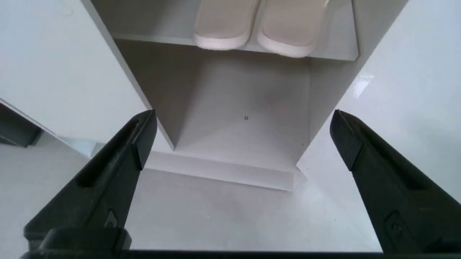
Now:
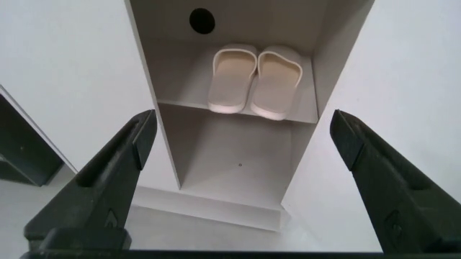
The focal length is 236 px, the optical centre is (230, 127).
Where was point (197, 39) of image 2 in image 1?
out of view
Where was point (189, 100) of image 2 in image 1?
[168, 33]
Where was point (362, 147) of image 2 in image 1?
on the gripper
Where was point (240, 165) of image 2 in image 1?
[246, 118]
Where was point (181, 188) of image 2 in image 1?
[175, 149]
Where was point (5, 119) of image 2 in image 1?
out of view
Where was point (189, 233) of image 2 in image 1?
[191, 194]
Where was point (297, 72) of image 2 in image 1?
out of view
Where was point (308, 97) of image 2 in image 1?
[344, 20]
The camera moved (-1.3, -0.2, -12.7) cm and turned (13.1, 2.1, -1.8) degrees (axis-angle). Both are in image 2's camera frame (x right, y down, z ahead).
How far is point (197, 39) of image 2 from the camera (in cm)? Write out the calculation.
Same point in image 1: out of view, so can't triangulate
Estimated depth: about 61.4 cm
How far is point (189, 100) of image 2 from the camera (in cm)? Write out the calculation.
Same point in image 1: (168, 33)
Lens distortion: small
Corrected for the turn = (168, 33) rotated by (-13.1, -2.1, 1.8) degrees = (165, 89)
Parallax in x = 165 - 189 = -24 px
Pixels from centre = 165 - 230 = -65 px
Depth = (focal length * move right - pixels from centre * move ahead) / parallax = (236 * (-1.3) - (-65) * (-12.7)) / (-24) = (-306.8 - 825.5) / (-24) = -1132.3 / (-24) = 47.2 cm
